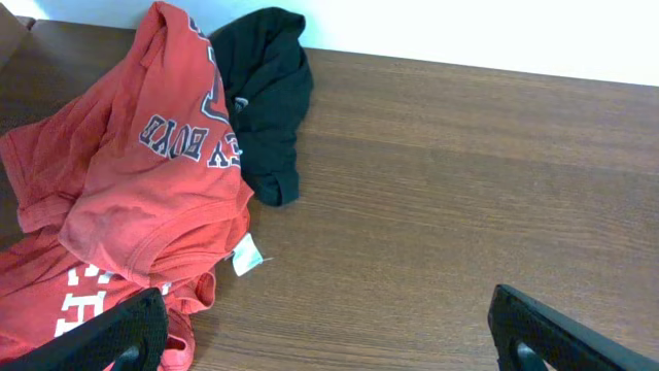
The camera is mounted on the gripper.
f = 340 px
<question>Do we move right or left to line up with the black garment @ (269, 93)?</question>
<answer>left</answer>
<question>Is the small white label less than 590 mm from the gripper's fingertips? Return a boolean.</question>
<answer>True</answer>
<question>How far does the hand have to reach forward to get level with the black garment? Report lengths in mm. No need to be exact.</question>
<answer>351</answer>
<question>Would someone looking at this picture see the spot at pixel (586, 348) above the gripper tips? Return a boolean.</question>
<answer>False</answer>
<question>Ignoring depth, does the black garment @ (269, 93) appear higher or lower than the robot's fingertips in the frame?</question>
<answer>Higher</answer>
